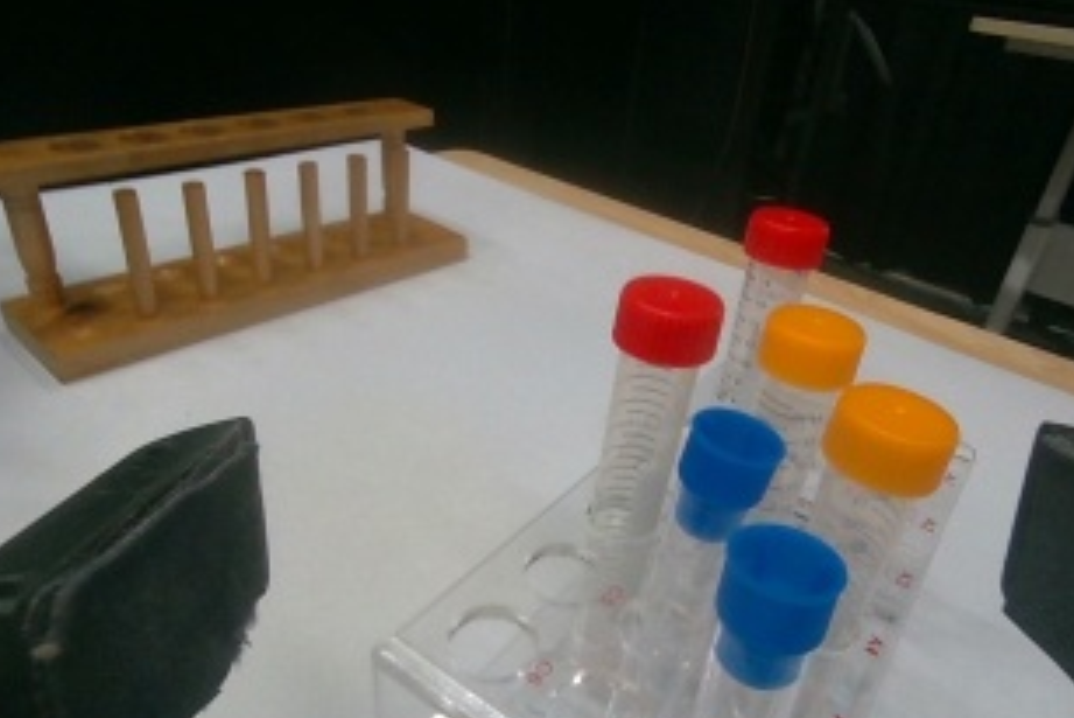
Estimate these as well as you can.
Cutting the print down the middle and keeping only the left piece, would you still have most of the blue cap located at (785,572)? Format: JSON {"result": "no"}
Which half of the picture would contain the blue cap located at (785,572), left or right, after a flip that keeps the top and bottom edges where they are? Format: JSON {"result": "left"}
